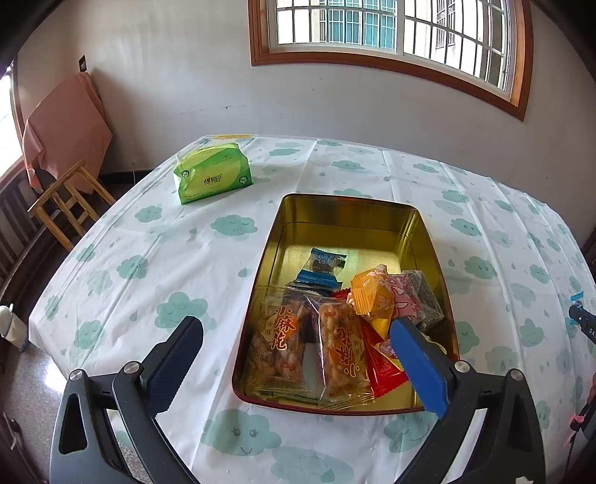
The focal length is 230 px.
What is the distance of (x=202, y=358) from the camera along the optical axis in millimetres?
193

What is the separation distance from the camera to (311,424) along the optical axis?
15.2cm

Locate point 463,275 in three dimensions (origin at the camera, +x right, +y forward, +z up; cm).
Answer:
(22.6, 25.0, -3.0)

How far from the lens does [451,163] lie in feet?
3.290

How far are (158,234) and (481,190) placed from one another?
0.692 meters

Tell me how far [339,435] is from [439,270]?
0.587 ft

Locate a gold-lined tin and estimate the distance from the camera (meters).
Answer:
[346, 214], 0.292 meters

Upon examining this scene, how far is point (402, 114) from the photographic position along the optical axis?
92.4cm

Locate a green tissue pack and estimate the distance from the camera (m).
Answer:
[212, 173], 0.351 m

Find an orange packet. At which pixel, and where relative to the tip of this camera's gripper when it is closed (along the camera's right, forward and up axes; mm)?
(373, 296), offset (55, 25, 4)

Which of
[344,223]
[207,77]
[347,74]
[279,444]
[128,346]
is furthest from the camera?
[207,77]

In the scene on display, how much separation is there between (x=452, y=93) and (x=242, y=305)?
1304mm

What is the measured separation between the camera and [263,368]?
158 mm

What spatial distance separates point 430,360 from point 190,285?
25.4cm

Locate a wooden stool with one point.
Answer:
(67, 203)

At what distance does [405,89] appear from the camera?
2.718 feet

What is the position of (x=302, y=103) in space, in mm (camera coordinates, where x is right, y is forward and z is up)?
(29, 1033, 793)

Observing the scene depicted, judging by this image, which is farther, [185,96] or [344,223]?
[185,96]

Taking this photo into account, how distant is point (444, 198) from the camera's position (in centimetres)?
37.4

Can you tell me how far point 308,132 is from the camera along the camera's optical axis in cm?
113.9

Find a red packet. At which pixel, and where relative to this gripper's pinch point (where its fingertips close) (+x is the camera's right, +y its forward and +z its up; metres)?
(384, 369), offset (0.074, 0.035, -0.063)
